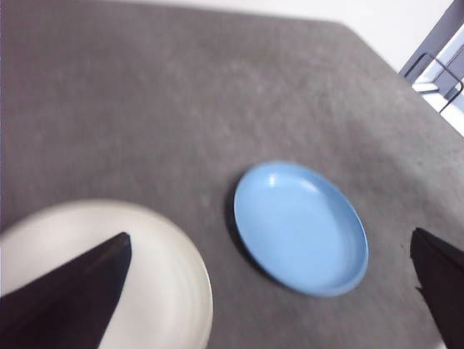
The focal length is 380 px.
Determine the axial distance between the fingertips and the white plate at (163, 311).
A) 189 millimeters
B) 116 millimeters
A
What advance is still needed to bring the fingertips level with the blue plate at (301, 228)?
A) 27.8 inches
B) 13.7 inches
B
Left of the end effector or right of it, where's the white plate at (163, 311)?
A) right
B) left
B
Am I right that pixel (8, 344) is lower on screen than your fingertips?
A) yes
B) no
A
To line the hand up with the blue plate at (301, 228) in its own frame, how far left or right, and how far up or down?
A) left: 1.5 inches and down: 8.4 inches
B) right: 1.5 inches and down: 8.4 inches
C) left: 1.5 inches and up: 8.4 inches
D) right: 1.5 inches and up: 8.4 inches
B
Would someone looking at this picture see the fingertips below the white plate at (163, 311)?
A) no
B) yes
A
